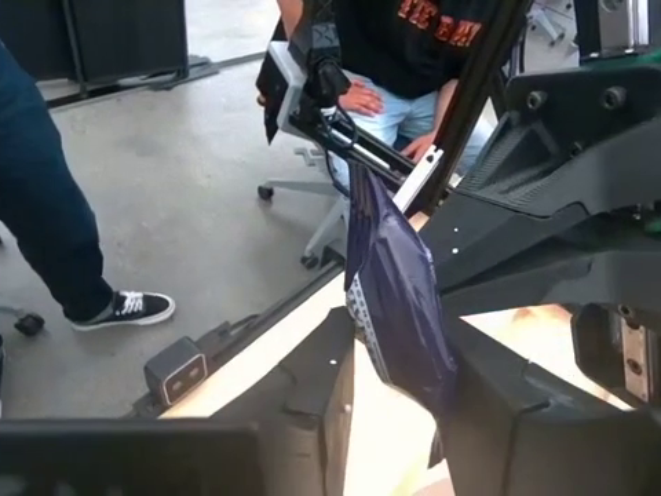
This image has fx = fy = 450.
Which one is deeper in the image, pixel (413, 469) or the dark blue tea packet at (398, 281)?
Pixel (413, 469)
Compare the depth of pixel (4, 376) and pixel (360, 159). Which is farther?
Pixel (4, 376)
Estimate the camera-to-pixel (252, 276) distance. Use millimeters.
1592 mm
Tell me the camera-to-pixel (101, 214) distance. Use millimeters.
1669 mm
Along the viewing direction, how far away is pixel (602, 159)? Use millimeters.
102 mm
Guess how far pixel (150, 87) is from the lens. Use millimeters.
2332 mm
